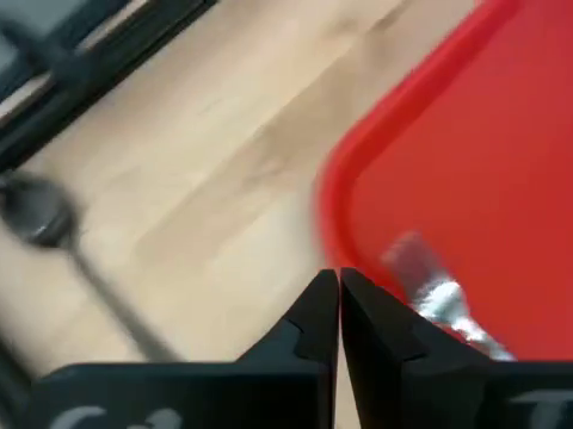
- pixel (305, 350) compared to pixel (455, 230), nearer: pixel (305, 350)
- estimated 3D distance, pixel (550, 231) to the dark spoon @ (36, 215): 33.7cm
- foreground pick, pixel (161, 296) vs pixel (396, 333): pixel (396, 333)
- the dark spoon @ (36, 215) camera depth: 25.6cm
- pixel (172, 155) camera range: 26.8cm
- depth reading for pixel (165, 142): 27.1cm
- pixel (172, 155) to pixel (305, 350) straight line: 23.0cm
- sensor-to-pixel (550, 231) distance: 24.6cm
